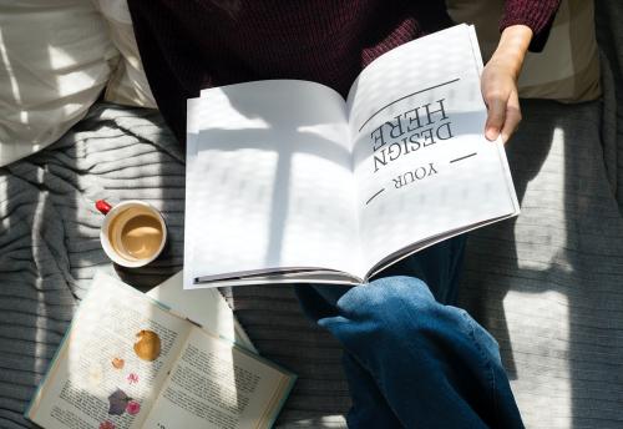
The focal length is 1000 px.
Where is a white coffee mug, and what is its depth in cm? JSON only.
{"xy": [126, 227], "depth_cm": 147.7}
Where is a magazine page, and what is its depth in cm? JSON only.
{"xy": [425, 147], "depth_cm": 112.8}
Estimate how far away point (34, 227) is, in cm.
152.3
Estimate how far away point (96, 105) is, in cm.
157.2
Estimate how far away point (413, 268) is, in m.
1.218
